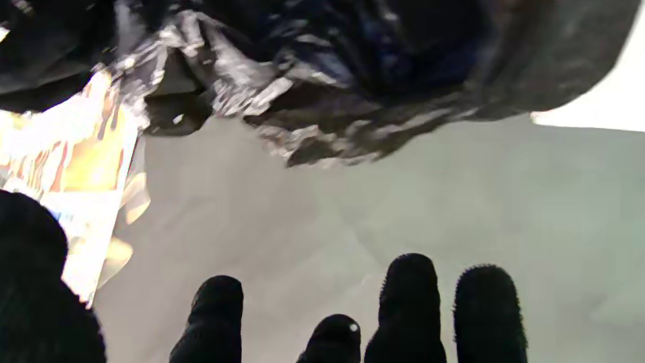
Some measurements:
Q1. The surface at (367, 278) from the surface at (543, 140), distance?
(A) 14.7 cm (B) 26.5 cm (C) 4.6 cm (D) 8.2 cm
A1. B

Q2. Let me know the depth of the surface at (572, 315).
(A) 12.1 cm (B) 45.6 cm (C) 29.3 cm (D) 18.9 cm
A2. B

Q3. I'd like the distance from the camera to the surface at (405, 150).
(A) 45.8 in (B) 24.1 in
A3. B

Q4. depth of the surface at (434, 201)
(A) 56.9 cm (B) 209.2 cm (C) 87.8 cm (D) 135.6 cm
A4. A

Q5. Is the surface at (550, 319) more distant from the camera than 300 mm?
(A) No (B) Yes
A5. B

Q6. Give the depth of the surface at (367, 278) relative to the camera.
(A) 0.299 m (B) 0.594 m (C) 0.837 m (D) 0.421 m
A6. B

